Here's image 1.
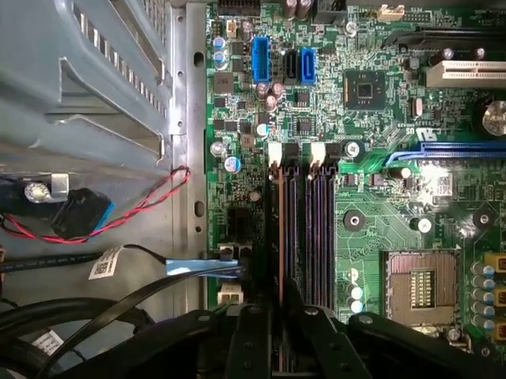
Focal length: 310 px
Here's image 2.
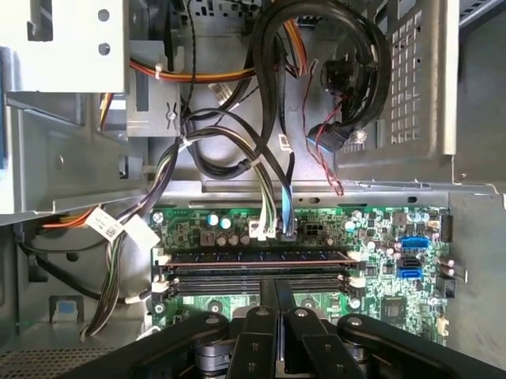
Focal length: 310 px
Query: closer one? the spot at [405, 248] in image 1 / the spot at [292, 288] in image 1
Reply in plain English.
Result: The spot at [292, 288] in image 1, by the look of it.
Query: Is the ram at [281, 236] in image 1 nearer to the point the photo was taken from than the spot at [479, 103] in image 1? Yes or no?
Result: Yes.
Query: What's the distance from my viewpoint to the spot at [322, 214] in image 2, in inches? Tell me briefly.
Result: Roughly 9.9 inches from the viewpoint.
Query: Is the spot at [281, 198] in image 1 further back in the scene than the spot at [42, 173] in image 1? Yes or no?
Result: Yes.
